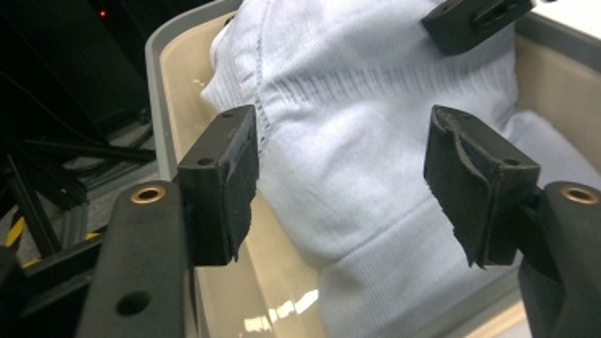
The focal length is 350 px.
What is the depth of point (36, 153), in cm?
108.0
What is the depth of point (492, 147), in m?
0.080
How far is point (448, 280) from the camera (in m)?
0.155
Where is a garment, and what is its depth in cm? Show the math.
Position in the image: (356, 97)
Opposite edges: (262, 188), (513, 39)
Size in pixels = sqrt((513 - 262)^2 + (188 - 39)^2) = 292 px
Actual size: about 15.1 cm
Distance = focal length * actual size / size in pixels = 350 * 15.1 / 292 = 18.1 cm
